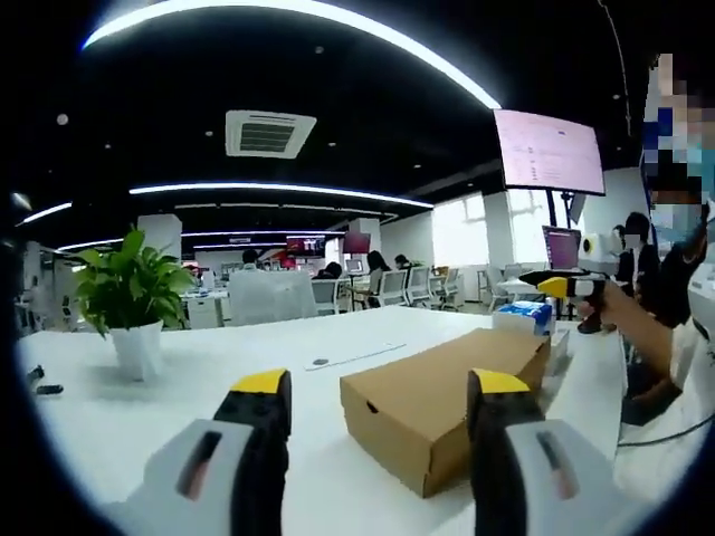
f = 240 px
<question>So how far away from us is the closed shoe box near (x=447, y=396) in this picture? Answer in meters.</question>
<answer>0.197 m.</answer>
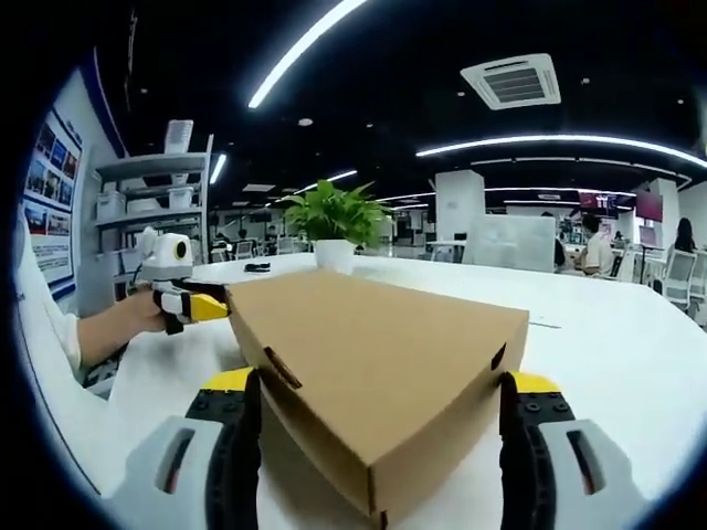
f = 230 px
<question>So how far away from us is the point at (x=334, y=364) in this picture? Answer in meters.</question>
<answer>0.096 m.</answer>
